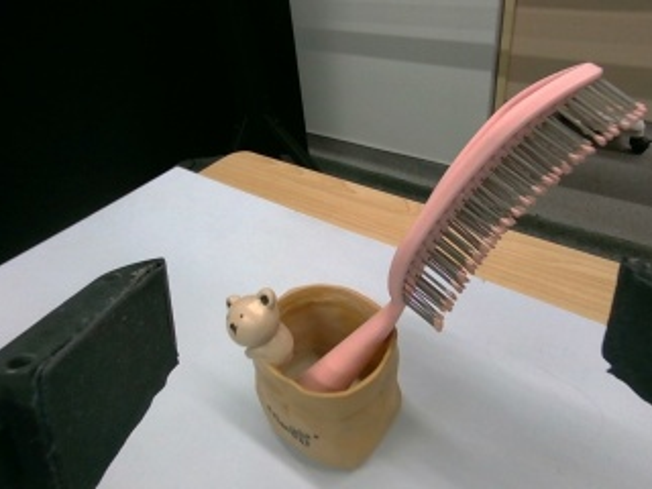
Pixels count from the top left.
Distance of the pot at x=331, y=428 from the lens? Round it.
=> Approximately 21 cm
What's the range from the camera to the spot at pixel x=396, y=53? Round it.
=> Approximately 138 cm
quick q: the spot at pixel x=312, y=428 farther from cam than the spot at pixel x=377, y=100?
=> No
Estimate how far from the lens the spot at pixel x=432, y=382 is. Round it.
=> Approximately 28 cm
what is distance between the pot at x=331, y=428 and the spot at pixel x=591, y=278
Round it.
=> Approximately 27 cm
Who's closer to the camera, the spot at pixel x=414, y=251 or the spot at pixel x=453, y=388?
=> The spot at pixel x=414, y=251
the depth at the spot at pixel x=591, y=278? Round it.
=> Approximately 36 cm
